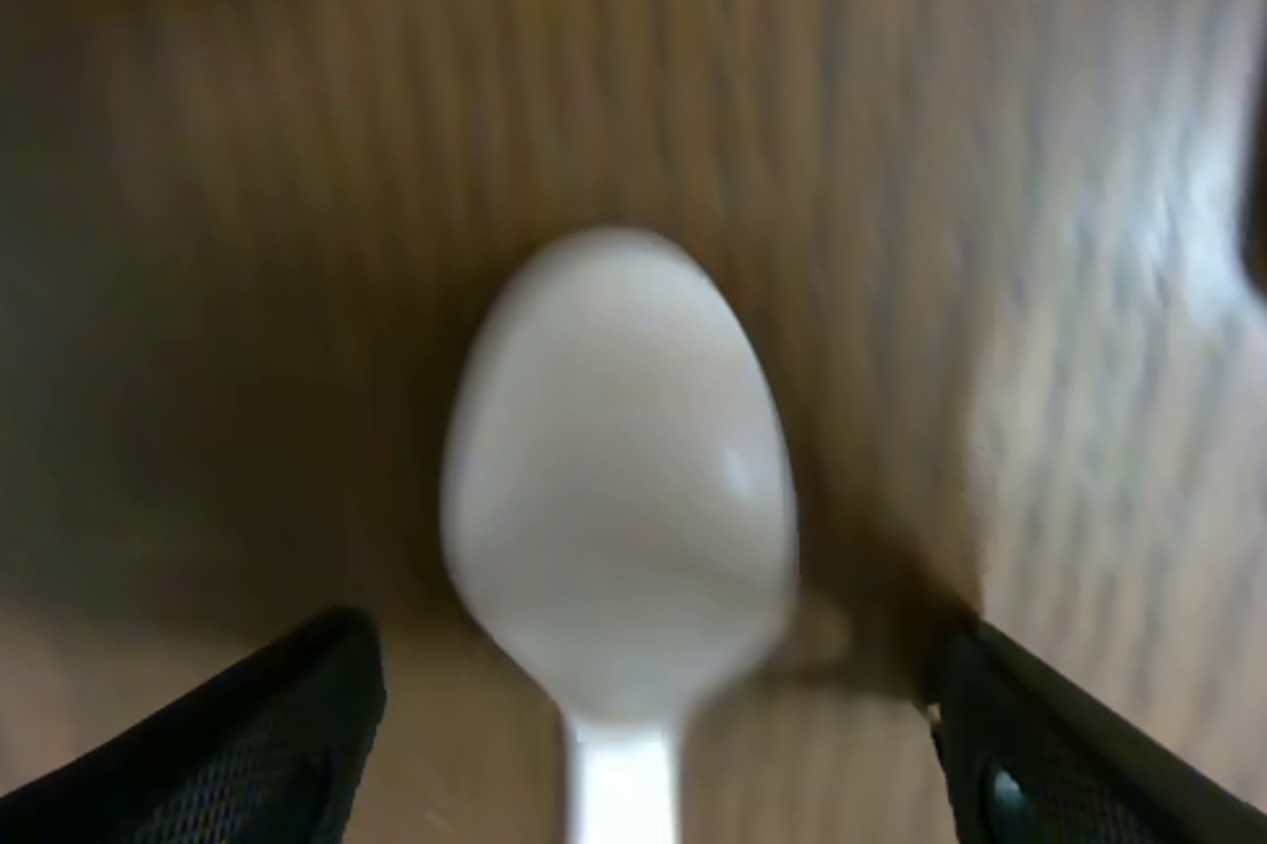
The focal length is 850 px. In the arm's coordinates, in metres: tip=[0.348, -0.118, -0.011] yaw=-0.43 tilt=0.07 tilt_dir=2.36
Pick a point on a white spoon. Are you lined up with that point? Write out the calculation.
White spoon: pixel (620, 482)
Going straight down, the gripper lands at: (651, 684)
Gap right in the picture ≈ -0.004 m
Gap up in the picture ≈ 0.027 m
Picture right, in the arm's axes = (cos(yaw), sin(yaw)) = (cos(-0.43), sin(-0.43)) = (0.909, -0.417)
Picture up, in the arm's axes = (-sin(yaw), cos(yaw)) = (0.417, 0.909)
Move = gap right × picture right + gap up × picture up = -0.004 × (0.909, -0.417) + 0.027 × (0.417, 0.909) = (0.008, 0.026) m
Goal = tip + move = (0.348, -0.118) + (0.008, 0.026) = (0.356, -0.092) m
Length of the move = √(0.008² + 0.026²) = 0.027 m
Lined up (within 0.02 m)? 0.027 ≥ 0.02, so no
